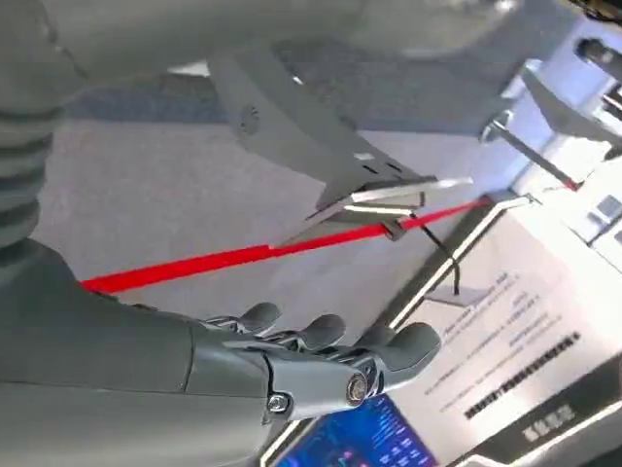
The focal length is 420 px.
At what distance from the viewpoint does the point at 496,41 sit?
2724 millimetres

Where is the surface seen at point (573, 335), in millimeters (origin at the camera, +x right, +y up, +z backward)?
(2884, -1115, -4536)

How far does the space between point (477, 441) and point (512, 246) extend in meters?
2.708

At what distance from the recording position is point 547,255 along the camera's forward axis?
464.8 cm

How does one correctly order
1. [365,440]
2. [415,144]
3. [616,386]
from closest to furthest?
1. [415,144]
2. [616,386]
3. [365,440]

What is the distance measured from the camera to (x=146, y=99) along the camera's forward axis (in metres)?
1.592

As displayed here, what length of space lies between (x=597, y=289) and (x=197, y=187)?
4368mm

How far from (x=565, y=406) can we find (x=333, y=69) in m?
4.719

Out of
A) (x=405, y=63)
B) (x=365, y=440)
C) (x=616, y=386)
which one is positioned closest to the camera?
(x=405, y=63)

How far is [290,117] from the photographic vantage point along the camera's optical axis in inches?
44.61

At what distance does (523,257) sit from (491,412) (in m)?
2.090

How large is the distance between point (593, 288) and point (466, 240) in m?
1.444

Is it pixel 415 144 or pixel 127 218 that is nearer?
pixel 127 218

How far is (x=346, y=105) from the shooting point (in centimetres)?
232.3

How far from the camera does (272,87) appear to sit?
48.66 inches

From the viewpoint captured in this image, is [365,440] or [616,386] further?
[365,440]

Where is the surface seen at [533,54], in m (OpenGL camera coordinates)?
(1.702, 1.368, -3.183)

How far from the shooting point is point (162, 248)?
2.285 meters

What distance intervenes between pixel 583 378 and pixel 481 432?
5.242 ft

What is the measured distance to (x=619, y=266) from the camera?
510.3cm

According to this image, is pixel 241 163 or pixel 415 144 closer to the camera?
pixel 241 163

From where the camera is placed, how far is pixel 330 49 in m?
1.952

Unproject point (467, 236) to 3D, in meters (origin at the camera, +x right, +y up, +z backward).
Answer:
(1.964, -0.042, -5.230)
